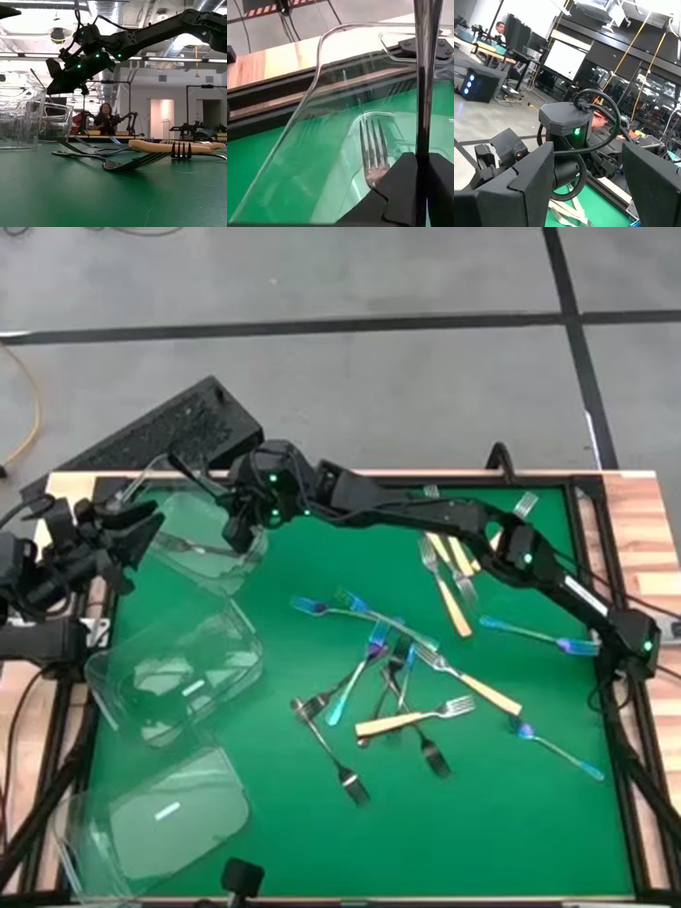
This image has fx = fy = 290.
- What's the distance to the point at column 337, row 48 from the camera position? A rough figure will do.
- 44 centimeters
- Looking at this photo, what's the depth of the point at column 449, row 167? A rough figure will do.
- 9 centimeters
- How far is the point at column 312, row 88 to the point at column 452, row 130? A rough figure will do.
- 17 centimeters
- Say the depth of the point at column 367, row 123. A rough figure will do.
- 35 centimeters
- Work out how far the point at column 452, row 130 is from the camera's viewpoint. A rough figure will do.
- 31 centimeters
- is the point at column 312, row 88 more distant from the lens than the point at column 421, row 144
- Yes
